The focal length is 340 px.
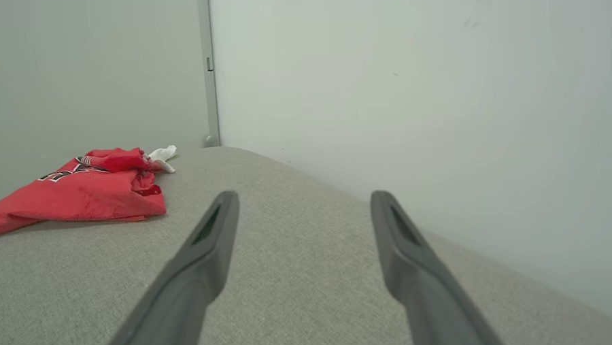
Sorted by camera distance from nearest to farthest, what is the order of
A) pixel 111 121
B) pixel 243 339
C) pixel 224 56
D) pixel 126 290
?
pixel 243 339
pixel 126 290
pixel 111 121
pixel 224 56

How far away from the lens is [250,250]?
1.190ft

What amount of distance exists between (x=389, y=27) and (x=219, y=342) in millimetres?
543

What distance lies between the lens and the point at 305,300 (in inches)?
11.97

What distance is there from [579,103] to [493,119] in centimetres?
10.6

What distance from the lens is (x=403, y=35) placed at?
565mm

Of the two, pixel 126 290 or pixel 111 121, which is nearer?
pixel 126 290

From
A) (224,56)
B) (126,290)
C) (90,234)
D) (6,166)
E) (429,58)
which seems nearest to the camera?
(126,290)

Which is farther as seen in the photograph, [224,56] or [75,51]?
[224,56]

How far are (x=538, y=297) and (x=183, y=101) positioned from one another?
34.69 inches

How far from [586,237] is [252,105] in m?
0.739

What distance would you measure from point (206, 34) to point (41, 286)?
76.5 centimetres

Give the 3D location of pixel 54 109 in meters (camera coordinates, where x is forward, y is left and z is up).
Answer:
(0.698, 0.543, 0.136)

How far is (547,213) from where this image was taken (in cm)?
49.0

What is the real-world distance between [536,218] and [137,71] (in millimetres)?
875

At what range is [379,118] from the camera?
639 millimetres

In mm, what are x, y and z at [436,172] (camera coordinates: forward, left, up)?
(590, -230, 0)

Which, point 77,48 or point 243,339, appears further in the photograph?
point 77,48

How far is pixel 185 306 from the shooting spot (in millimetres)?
75

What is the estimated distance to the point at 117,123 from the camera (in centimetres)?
80.5

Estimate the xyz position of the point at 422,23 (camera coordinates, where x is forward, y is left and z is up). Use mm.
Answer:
(541, -187, 240)

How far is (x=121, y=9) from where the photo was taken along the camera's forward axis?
73.3cm

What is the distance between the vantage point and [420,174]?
24.13 inches
